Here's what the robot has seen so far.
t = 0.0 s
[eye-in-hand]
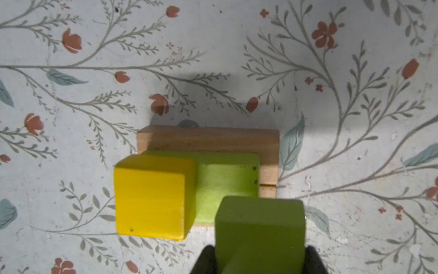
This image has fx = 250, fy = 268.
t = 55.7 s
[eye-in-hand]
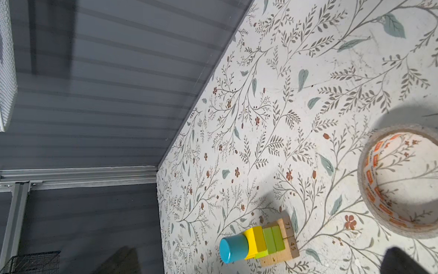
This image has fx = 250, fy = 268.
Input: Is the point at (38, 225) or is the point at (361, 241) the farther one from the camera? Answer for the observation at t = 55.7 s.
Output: the point at (38, 225)
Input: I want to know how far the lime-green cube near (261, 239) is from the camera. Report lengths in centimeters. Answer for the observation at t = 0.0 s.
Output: 8.2 centimeters
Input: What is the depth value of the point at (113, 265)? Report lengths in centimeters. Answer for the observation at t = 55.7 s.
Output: 9.0 centimeters
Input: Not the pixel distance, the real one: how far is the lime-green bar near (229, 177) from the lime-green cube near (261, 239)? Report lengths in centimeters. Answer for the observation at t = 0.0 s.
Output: 3.8 centimeters
